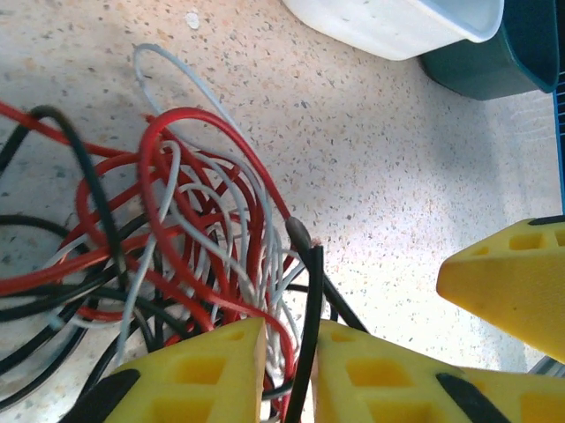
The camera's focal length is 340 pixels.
In camera coordinates, point (467,82) has a depth of 28.7 cm.
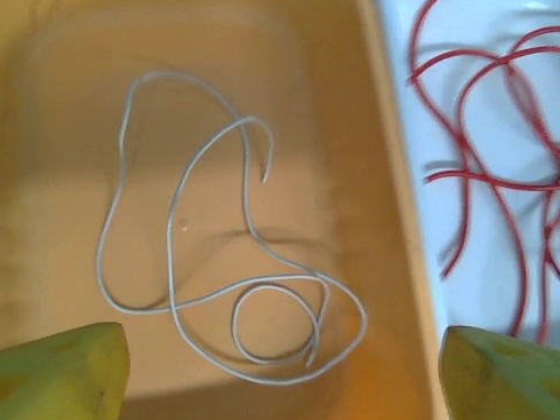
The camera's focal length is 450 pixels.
In camera coordinates, point (324,70) has a depth of 20.5 cm.
